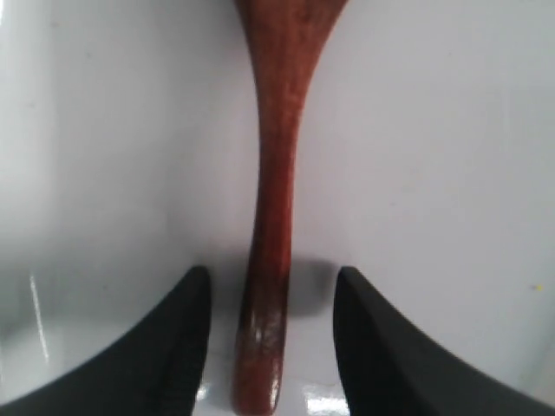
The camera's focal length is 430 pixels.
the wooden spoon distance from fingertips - 7.2 cm
